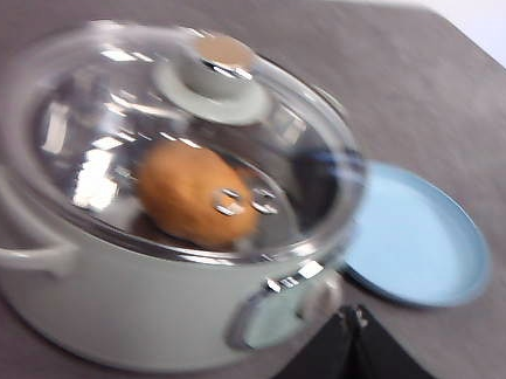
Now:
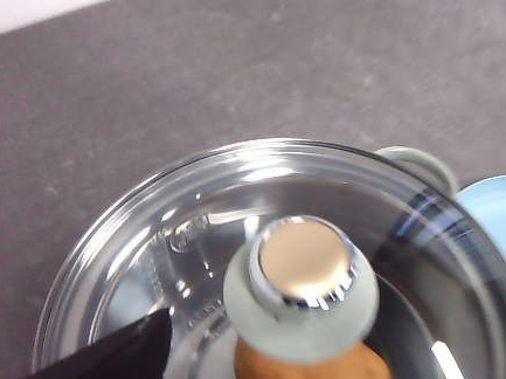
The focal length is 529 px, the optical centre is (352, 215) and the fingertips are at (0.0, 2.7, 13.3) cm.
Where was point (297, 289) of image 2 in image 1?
[210, 59]
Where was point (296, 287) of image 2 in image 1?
[210, 58]
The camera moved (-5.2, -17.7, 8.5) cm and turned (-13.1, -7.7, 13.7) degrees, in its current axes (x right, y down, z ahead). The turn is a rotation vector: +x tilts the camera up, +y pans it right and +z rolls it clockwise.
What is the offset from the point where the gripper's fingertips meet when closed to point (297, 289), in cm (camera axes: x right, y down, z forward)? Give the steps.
In image 1: (210, 59)
Lens distortion: small
Without the rotation = (210, 59) rotated by (13.1, 7.7, -13.7) degrees = (225, -42)
Disparity in y = -42 − 289 = -331 px
Pixels from centre = -42 − 215 = -257 px
Depth = (focal length × move down − pixels from centre × move ahead) / disparity = (529 × (-17.7) − (-257) × 8.5) / (-331) = (-9363.3 − (-2184.5)) / (-331) = -7178.8 / (-331) = 21.7 cm
Right of the camera = (x − centre x) × depth / focal length = (297 − 352) × 21.7 / 529 = -2.3 cm
Down from the camera = (y − centre y) × depth / focal length = (289 − 215) × 21.7 / 529 = 3.0 cm
Offset = (right, down, depth) − fingertips = (-2.3, 3.0, 21.7) − (0.0, 2.7, 13.3) = (-2.3, 0.3, 8.4) cm
If I closed now, would that point be between the fingertips? no
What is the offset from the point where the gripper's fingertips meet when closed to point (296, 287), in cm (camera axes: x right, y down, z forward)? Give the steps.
In image 1: (210, 58)
Lens distortion: small
Without the rotation = (210, 58) rotated by (13.1, 7.7, -13.7) degrees = (225, -43)
Disparity in y = -43 − 287 = -330 px
Pixels from centre = -43 − 215 = -258 px
Depth = (focal length × move down − pixels from centre × move ahead) / disparity = (529 × (-17.7) − (-258) × 8.5) / (-330) = (-9363.3 − (-2193)) / (-330) = -7170.3 / (-330) = 21.7 cm
Right of the camera = (x − centre x) × depth / focal length = (296 − 352) × 21.7 / 529 = -2.3 cm
Down from the camera = (y − centre y) × depth / focal length = (287 − 215) × 21.7 / 529 = 3.0 cm
Offset = (right, down, depth) − fingertips = (-2.3, 3.0, 21.7) − (0.0, 2.7, 13.3) = (-2.3, 0.3, 8.4) cm
If I closed now, would that point be between the fingertips? no
